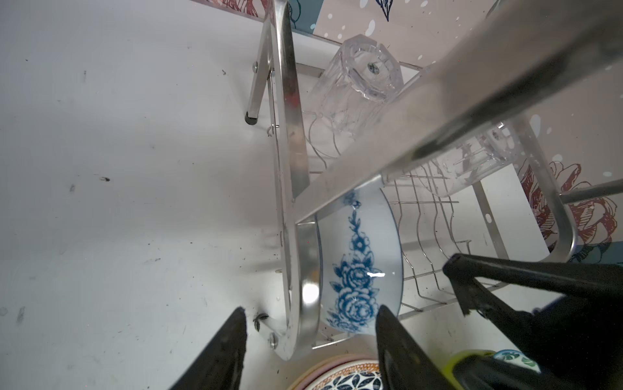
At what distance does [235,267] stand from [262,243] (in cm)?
3.6

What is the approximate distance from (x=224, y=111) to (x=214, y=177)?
8.7 cm

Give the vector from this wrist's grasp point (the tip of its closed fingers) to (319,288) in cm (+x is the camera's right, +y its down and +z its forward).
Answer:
(0.5, -0.6, 1.3)

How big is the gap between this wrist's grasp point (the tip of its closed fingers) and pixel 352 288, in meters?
0.041

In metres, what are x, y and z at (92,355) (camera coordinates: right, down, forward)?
(-0.171, 0.121, 0.171)

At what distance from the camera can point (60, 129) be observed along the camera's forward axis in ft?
0.681

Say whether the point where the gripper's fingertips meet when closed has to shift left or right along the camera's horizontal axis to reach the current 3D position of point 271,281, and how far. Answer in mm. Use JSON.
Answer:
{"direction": "left", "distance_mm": 42}

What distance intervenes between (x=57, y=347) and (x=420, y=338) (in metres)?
0.368

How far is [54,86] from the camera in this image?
216 millimetres

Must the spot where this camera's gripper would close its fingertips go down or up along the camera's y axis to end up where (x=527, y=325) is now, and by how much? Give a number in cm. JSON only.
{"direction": "down", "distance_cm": 2.2}

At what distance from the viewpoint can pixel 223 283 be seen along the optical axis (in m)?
0.221

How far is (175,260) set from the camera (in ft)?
0.693

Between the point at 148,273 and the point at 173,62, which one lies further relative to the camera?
the point at 173,62

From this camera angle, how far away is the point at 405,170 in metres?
0.069

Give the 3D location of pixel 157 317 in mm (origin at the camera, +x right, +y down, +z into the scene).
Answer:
(-135, 105, 194)

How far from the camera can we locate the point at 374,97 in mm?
194

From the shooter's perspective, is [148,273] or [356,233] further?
[148,273]

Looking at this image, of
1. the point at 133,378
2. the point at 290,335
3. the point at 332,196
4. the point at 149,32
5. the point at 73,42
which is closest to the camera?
the point at 332,196

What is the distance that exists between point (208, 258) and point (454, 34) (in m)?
0.633

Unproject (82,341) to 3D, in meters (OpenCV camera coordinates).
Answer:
(-0.179, 0.111, 0.171)

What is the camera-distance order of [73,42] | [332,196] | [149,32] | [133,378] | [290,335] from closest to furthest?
[332,196] < [290,335] < [133,378] < [73,42] < [149,32]

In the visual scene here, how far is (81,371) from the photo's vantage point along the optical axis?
0.546 ft

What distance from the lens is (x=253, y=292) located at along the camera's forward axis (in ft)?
0.753

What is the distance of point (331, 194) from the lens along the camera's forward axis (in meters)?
0.090

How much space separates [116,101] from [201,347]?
0.250 metres

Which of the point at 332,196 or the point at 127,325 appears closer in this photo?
the point at 332,196

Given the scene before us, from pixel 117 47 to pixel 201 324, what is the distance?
300 mm
